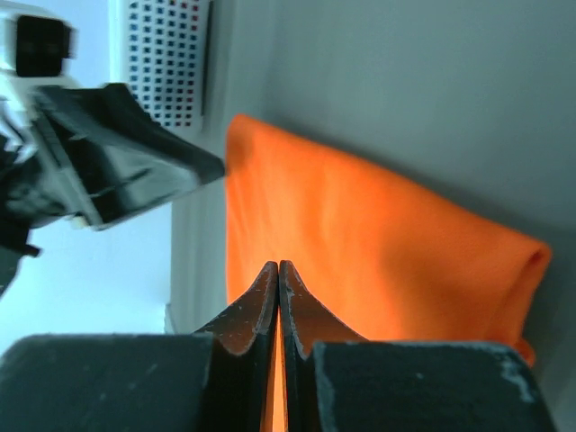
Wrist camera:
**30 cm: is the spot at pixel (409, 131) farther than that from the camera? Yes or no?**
No

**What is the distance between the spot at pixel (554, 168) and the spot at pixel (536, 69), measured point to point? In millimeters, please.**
32

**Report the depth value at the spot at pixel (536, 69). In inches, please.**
4.3

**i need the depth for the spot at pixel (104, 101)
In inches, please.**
10.6

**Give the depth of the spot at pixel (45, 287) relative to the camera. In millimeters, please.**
780

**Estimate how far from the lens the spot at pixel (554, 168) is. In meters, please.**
0.105

